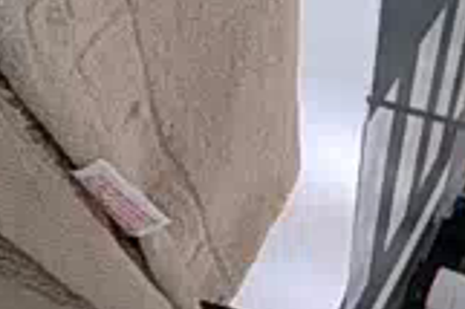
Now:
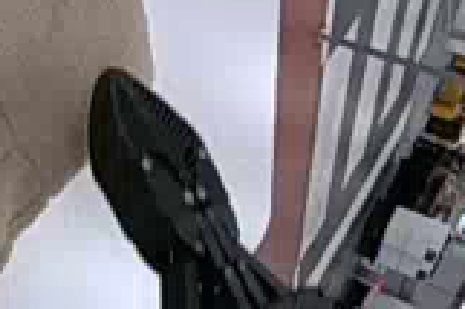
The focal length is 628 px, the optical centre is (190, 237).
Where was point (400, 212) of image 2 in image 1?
[443, 273]
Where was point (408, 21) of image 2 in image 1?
[445, 82]
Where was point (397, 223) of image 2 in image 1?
[440, 286]
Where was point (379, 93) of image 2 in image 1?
[419, 153]
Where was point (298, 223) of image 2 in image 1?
hidden
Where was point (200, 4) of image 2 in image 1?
[301, 53]
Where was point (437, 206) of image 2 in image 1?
out of view
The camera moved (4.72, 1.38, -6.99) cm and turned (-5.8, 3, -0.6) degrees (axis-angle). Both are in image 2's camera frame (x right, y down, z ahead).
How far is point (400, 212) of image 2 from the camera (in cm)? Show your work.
In image 1: (443, 273)
Lens distortion: small
Without the rotation = (443, 273) rotated by (5.8, -3, 0.6) degrees = (405, 212)
Parallax in x = 405 - 400 = 5 px, too small to triangulate
Depth ≈ 800.4 cm
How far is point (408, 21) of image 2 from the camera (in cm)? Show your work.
In image 1: (445, 82)
Lens distortion: small
Without the rotation = (445, 82) rotated by (5.8, -3, 0.6) degrees = (416, 19)
Parallax in x = 416 - 408 = 8 px, too small to triangulate
Depth ≈ 515.0 cm
